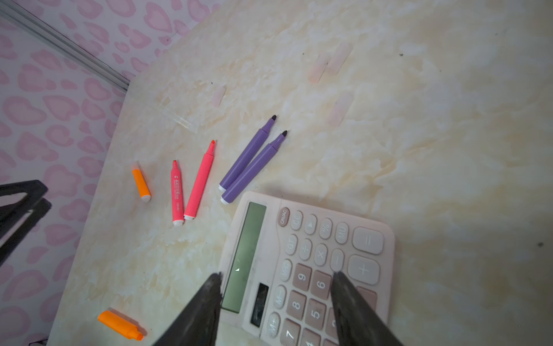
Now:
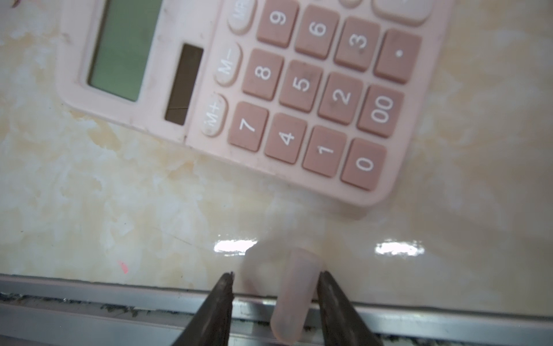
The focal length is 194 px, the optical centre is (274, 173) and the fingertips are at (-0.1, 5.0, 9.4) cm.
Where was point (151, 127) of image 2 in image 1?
[244, 327]
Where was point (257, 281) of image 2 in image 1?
out of view
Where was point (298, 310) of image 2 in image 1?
out of view
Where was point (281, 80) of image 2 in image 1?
[305, 310]
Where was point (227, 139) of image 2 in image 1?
[280, 340]
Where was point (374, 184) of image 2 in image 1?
out of view
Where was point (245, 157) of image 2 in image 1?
out of view
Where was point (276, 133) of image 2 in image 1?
[304, 342]
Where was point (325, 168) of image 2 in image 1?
out of view
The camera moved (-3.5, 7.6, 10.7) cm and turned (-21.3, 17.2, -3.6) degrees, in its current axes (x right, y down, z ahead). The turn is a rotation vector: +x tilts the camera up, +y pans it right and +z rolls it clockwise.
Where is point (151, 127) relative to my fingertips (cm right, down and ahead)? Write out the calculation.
Same point in image 1: (244, 327)
Lens distortion: small, but non-square pixels can throw off triangulation
Depth: about 8.6 cm
Right of the camera = (x - centre x) * depth / focal length = (151 - 274) * 8.6 / 194 = -5.5 cm
Down from the camera = (y - centre y) * depth / focal length = (127 - 173) * 8.6 / 194 = -2.0 cm
Offset = (right, down, depth) - fingertips = (-5.5, -2.0, 8.6) - (-0.1, 5.0, 9.4) = (-5.4, -7.0, -0.8) cm
Between the fingers? no
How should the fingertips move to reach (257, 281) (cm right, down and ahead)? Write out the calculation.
Same point in image 1: out of view, so can't triangulate
Depth: about 10.5 cm
Right of the camera: about -1.0 cm
Down from the camera: about 5.5 cm
Offset = (right, down, depth) - fingertips = (-1.0, 5.5, 10.5) - (-0.1, 5.0, 9.4) = (-0.9, 0.5, 1.1) cm
Between the fingers? maybe
